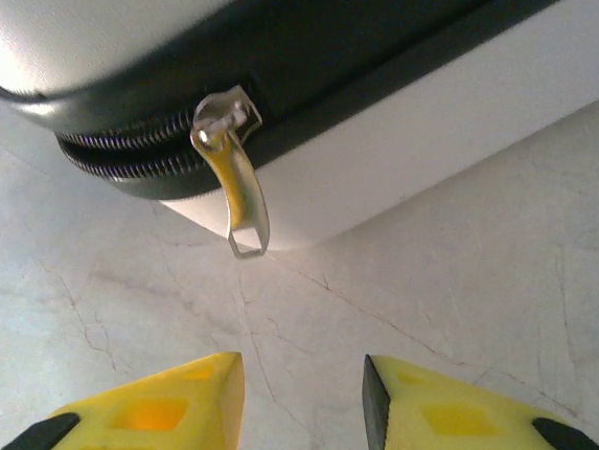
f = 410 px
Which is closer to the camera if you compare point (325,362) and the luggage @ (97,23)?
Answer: It's the luggage @ (97,23).
